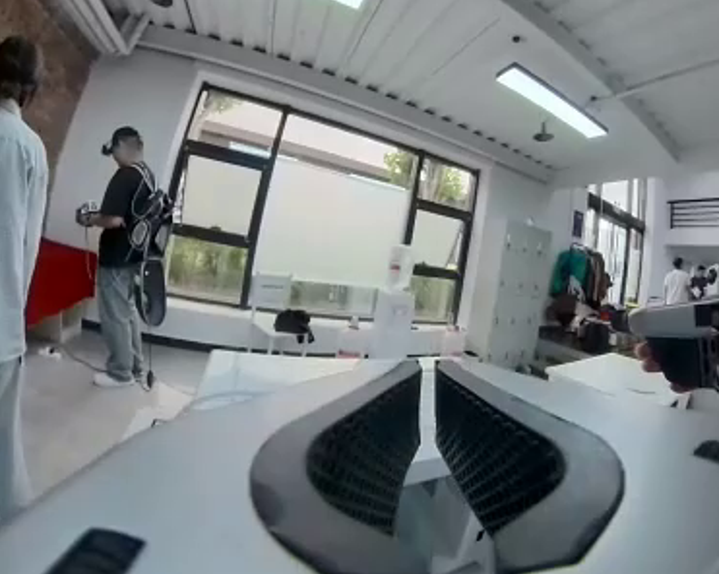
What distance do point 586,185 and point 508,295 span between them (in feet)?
6.477

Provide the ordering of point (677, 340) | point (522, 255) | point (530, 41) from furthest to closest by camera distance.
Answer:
point (522, 255)
point (530, 41)
point (677, 340)

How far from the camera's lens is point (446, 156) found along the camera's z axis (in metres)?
3.440

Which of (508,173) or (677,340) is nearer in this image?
(677,340)

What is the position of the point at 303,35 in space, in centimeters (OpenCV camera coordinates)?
(-60.8, -210.9, 200.3)

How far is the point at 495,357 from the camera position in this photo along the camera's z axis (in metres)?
3.411

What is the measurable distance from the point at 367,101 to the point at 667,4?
277.3cm

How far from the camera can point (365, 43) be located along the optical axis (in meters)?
1.949

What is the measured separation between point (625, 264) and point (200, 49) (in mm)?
7469

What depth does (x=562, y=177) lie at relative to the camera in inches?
135.36

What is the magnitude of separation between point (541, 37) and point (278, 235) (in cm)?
296.8

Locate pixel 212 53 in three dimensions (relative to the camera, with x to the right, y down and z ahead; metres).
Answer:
(-1.570, -2.132, 2.247)

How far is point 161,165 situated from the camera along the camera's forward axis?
246.7 centimetres

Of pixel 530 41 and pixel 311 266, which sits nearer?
pixel 530 41

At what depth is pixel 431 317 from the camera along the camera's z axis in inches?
157.87

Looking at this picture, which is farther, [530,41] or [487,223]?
[487,223]

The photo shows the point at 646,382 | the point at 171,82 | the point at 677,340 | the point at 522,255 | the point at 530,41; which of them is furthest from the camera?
the point at 522,255

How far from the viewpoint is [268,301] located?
2900 millimetres

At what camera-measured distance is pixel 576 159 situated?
3032 mm

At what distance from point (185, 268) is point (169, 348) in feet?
2.614

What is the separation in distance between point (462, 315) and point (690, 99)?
11.827 feet

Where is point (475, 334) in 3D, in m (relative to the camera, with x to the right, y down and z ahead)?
(1.429, 0.640, 3.546)

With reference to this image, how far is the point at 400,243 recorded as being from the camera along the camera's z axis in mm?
3576
